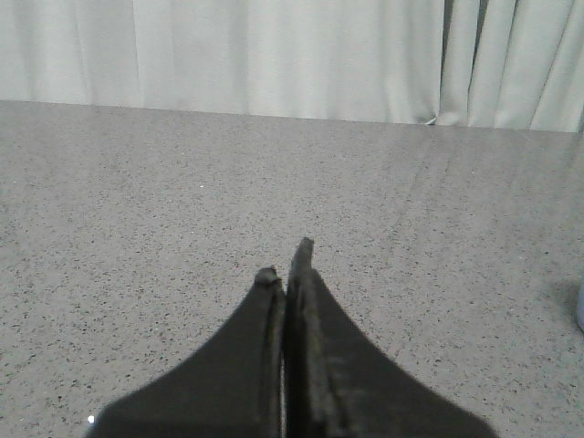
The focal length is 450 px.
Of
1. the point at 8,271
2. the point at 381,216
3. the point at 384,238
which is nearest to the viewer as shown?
the point at 8,271

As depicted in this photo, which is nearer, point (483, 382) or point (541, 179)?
point (483, 382)

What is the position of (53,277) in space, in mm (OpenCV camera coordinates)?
(-210, 69, 396)

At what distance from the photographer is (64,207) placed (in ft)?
1.625

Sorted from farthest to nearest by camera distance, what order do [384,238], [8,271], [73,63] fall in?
[73,63] → [384,238] → [8,271]

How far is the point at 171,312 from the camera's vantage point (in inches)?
14.47

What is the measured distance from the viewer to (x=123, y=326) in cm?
35.2

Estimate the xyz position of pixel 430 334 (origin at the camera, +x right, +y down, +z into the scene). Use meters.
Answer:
(0.112, 0.110, 0.365)

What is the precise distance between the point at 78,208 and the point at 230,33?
39.2 cm

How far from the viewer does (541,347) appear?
0.362 meters

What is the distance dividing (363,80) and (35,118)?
21.40 inches

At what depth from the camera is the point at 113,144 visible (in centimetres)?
64.8

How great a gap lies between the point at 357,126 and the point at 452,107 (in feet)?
0.586

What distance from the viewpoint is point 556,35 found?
75.1cm

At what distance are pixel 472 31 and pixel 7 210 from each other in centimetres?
71.5

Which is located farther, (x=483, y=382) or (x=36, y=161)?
(x=36, y=161)

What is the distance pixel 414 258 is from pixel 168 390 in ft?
1.372

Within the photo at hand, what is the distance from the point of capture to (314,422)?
6.7 cm

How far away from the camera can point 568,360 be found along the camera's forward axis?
351 mm

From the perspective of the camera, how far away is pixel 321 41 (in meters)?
0.748

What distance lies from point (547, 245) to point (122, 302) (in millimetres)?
436

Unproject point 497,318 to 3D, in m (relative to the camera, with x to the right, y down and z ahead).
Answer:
(0.176, 0.103, 0.387)
